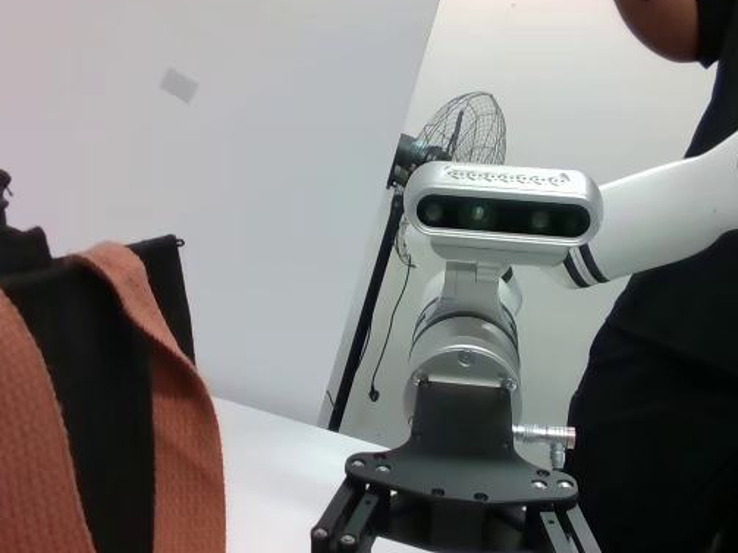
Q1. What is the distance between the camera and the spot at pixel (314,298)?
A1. The depth is 83.8 cm.

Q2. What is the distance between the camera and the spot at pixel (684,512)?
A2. The depth is 84.4 cm.

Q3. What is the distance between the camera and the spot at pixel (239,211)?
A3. The depth is 82.6 cm.

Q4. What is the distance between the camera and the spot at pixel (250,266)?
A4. The depth is 83.3 cm.

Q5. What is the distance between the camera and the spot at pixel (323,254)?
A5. The depth is 83.1 cm.

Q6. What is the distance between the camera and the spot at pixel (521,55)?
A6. The depth is 253.9 cm.

